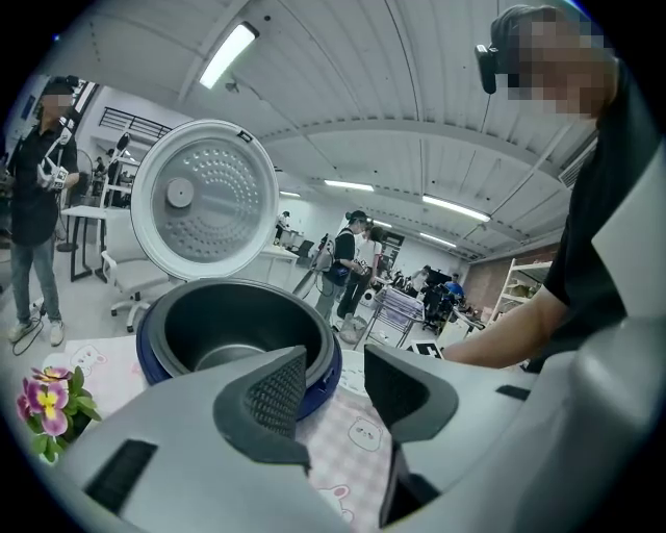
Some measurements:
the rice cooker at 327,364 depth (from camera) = 16.6 centimeters
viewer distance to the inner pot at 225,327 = 25.7 centimeters
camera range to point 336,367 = 17.7 centimeters
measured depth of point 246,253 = 31.1 centimeters
